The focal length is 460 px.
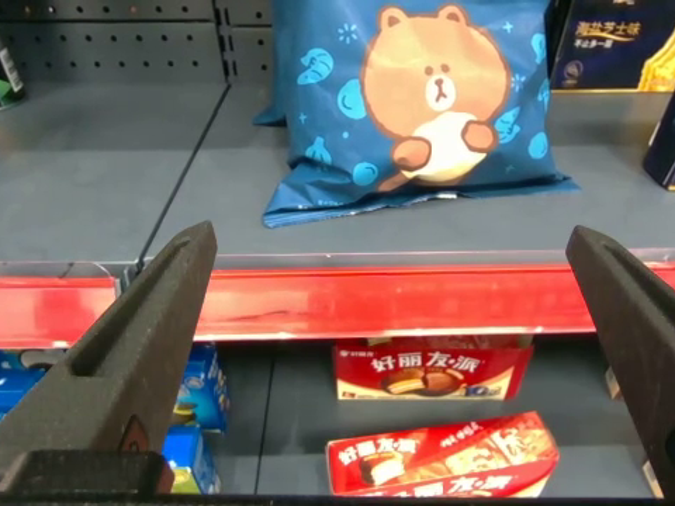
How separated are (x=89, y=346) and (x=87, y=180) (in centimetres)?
28.9

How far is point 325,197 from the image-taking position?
0.892 ft

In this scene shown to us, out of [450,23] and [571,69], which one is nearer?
[450,23]

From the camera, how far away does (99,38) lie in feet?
1.533

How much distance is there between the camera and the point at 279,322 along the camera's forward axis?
0.877ft

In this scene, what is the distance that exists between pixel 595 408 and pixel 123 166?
624 mm

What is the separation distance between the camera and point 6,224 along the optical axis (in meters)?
0.291

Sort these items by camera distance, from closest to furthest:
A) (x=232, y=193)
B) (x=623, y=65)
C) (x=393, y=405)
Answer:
(x=232, y=193), (x=623, y=65), (x=393, y=405)

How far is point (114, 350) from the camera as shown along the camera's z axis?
8.2 centimetres

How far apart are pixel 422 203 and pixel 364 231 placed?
0.047m

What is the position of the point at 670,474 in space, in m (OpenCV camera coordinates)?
(0.060, 0.040, 0.078)

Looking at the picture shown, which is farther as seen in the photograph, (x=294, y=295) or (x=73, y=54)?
(x=73, y=54)

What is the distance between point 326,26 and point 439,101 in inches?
2.85

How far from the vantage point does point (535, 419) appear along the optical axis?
1.676 feet

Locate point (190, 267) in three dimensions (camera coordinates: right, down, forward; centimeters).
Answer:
(-3.3, 0.3, 10.6)

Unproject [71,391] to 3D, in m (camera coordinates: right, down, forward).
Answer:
(-0.041, 0.021, 0.072)

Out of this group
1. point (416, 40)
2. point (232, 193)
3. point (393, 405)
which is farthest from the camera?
point (393, 405)

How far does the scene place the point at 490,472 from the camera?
460mm

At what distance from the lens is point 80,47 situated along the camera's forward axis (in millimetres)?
472

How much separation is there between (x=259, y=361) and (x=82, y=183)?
1.385 ft

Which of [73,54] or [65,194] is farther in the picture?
[73,54]

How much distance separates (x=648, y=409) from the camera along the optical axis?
85 mm

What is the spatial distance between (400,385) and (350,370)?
0.073 m
